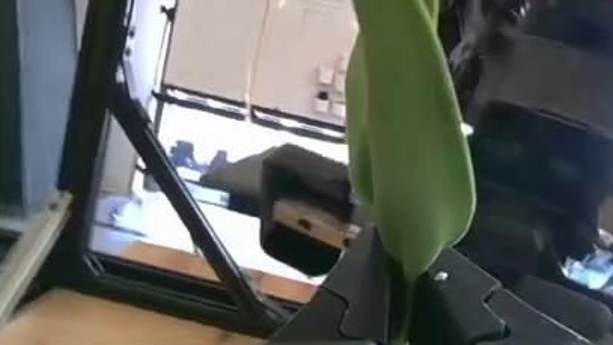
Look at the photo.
Prompt: What is the distance between the camera and pixel (255, 128)?
Response: ~3.11 m

Prompt: What's the depth of pixel (410, 273) in this frame?
Response: ~0.09 m

Prompt: Quick one: pixel (95, 82) or pixel (300, 42), which is farther out from the camera?
Response: pixel (300, 42)

Prompt: depth from camera for pixel (226, 124)
Response: ~3.14 m

Prompt: Compared with pixel (500, 315), is pixel (323, 74) farther from the camera? Answer yes or no.
Response: yes

Prompt: how far is pixel (300, 42) from pixel (410, 273) in real life
Response: ~2.96 m

